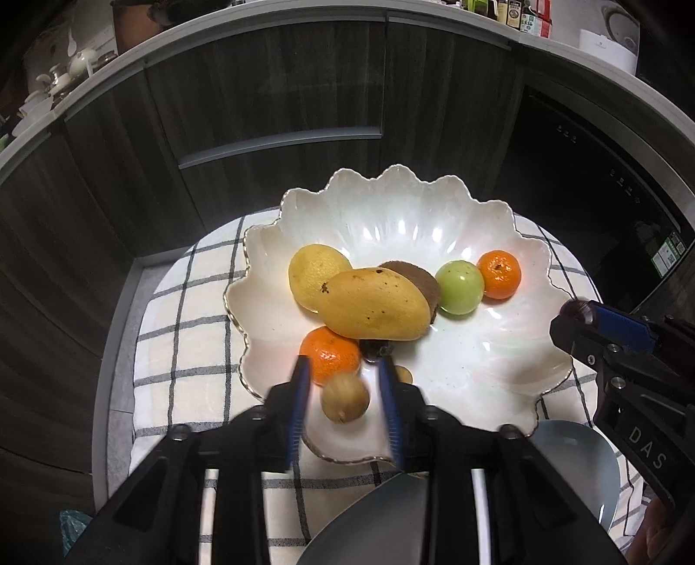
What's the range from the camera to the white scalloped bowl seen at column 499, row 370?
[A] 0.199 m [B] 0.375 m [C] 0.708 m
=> A
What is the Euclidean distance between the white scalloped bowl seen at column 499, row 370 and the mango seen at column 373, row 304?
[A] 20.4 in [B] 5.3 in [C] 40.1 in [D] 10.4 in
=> B
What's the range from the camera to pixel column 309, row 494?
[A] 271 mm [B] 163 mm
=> B
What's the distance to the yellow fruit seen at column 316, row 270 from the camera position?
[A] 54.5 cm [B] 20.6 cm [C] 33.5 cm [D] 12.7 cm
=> B
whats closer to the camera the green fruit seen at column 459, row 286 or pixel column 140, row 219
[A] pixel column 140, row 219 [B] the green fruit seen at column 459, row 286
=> B
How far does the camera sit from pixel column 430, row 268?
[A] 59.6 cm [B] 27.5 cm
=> B
